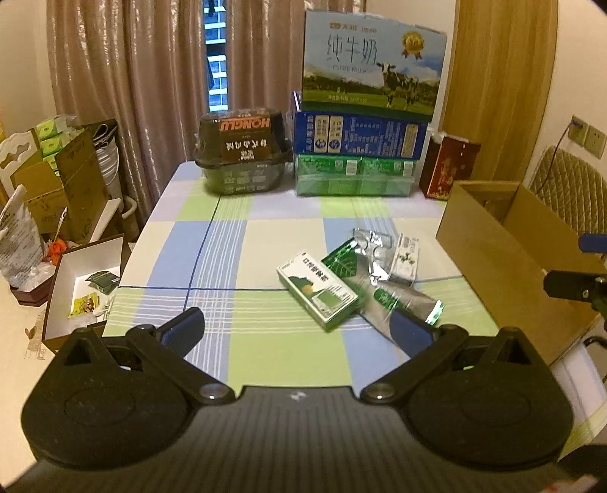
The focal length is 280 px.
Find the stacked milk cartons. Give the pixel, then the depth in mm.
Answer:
[364, 110], 494 mm

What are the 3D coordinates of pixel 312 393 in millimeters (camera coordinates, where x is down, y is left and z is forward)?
(36, -3, 60)

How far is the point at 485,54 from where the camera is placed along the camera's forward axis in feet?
1.84

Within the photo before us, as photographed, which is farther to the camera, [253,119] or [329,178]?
[329,178]

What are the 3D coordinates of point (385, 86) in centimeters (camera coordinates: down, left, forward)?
(-29.1, -16.5, 45.8)

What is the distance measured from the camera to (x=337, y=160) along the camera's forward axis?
557mm

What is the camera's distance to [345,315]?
0.36 m

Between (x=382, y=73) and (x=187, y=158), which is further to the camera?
(x=187, y=158)

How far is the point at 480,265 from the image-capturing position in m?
0.39

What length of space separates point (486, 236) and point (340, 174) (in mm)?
317

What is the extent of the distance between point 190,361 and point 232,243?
8.95 inches

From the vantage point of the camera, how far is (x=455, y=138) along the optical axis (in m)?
0.51

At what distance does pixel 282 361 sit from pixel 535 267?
1.161ft

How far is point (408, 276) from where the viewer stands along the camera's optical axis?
1.250 feet

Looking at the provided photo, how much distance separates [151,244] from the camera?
18.54 inches

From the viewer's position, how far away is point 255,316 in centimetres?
37.3

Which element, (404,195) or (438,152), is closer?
(438,152)

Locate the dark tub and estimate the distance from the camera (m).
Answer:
(243, 152), 0.529 m

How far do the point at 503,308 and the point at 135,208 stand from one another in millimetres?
1748

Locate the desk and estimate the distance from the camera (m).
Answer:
(235, 353), 0.328 m

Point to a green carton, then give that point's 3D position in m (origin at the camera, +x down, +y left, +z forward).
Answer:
[318,290], at (0.066, -0.027, 0.369)
